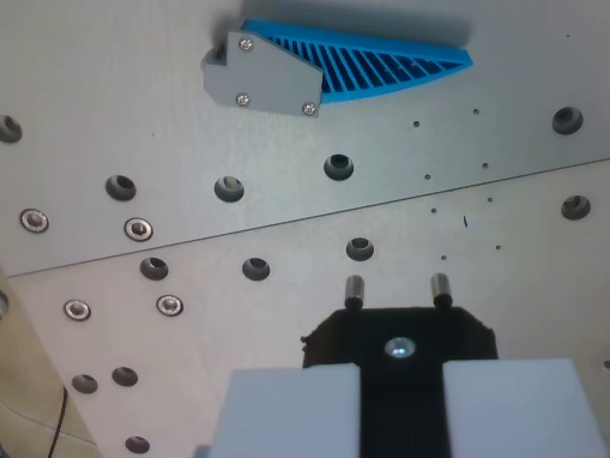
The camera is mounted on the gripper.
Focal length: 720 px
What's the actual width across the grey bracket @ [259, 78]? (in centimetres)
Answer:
I'd estimate 3.8 cm.
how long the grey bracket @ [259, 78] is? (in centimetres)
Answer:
Approximately 6.2 cm.
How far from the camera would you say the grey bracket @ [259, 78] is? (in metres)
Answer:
It's roughly 0.381 m from the lens.
